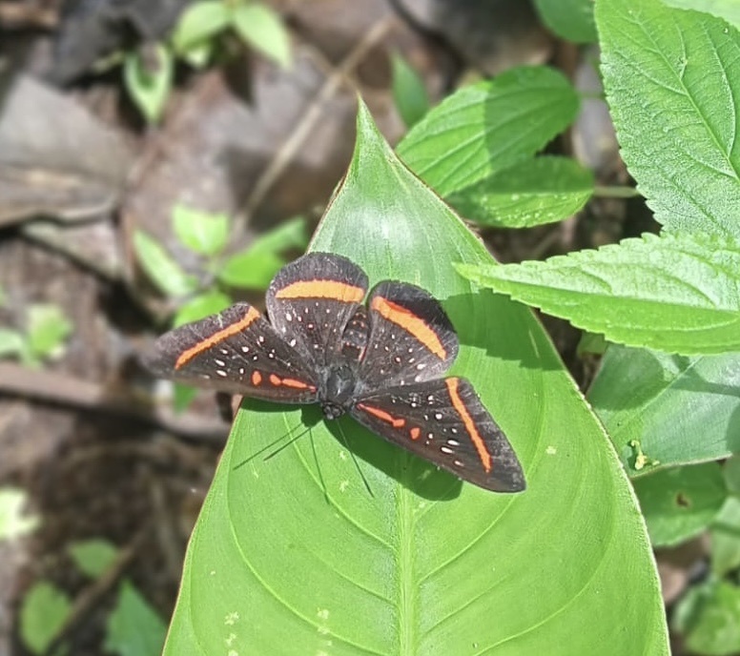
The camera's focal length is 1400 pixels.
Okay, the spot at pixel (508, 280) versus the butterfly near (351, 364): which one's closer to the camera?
The spot at pixel (508, 280)
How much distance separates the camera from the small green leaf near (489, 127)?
Approximately 13.6 centimetres
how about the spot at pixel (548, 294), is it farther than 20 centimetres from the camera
No
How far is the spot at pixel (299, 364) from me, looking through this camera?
Approximately 12.9 centimetres
